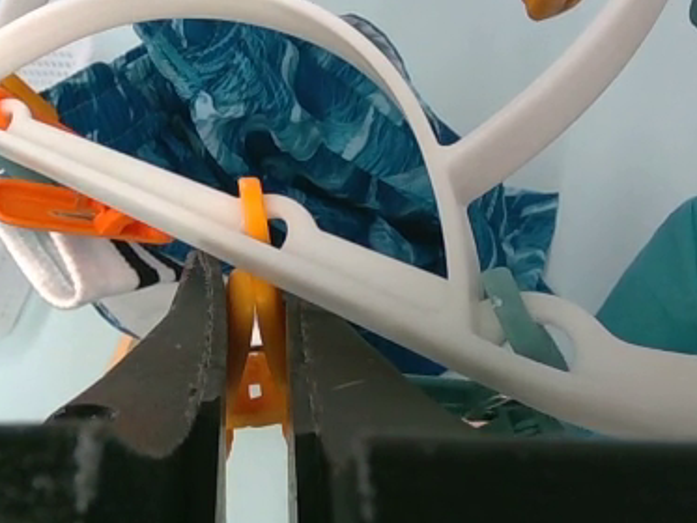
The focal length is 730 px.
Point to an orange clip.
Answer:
[255,365]

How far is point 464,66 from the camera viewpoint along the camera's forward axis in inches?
28.46

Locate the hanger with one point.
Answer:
(380, 64)

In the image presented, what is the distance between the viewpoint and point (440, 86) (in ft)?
2.360

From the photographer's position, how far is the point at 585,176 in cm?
65.2

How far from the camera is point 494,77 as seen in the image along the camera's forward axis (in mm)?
712

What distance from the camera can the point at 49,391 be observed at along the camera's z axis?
67.1 cm

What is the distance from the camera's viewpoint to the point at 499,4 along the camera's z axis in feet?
2.450

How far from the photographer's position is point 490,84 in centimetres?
70.9
